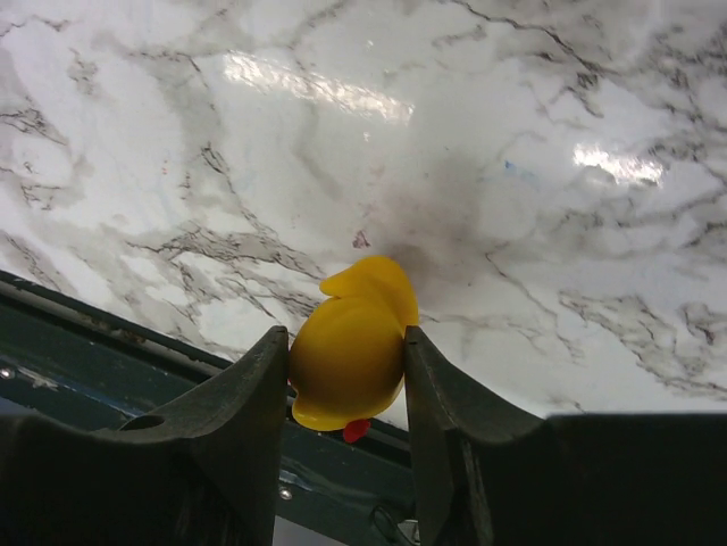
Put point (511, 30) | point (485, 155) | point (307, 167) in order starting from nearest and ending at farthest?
point (511, 30)
point (485, 155)
point (307, 167)

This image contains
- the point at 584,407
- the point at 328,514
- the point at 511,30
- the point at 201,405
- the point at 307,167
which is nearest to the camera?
the point at 201,405

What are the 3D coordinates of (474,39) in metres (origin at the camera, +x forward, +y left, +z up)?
(0.131, -0.032, 0.070)

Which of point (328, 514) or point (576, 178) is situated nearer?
point (576, 178)

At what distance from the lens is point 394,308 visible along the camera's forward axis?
154 mm

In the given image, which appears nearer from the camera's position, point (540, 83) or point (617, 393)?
point (540, 83)

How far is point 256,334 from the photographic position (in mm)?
237

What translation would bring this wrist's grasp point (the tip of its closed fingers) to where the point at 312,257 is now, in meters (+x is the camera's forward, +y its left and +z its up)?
(0.047, 0.017, 0.027)

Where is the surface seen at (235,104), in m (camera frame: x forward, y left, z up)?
(0.166, 0.049, 0.064)

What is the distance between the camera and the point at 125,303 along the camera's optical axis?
0.843 ft

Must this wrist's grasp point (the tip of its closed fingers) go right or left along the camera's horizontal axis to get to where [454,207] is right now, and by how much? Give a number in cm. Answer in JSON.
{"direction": "right", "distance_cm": 3.8}

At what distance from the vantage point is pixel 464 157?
5.97 inches

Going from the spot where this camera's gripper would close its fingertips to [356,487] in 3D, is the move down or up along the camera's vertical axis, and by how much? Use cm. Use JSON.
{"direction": "down", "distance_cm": 12.0}

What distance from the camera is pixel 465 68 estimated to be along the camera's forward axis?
0.447 ft

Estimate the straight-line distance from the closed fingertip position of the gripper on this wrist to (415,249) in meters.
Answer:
0.049

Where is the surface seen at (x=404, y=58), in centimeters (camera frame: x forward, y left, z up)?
(14.0, -1.2, 6.8)

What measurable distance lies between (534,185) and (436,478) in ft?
0.367

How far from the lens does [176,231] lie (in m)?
0.212

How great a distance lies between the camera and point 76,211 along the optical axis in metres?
0.225

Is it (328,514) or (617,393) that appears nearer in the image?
(617,393)

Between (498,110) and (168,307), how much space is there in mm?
198

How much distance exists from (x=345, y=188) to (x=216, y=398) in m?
0.105

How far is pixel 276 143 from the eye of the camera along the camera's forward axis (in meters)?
0.170

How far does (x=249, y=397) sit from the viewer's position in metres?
0.087

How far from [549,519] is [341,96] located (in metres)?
0.144

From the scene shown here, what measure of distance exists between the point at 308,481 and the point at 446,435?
0.912 feet

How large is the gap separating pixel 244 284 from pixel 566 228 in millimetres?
145
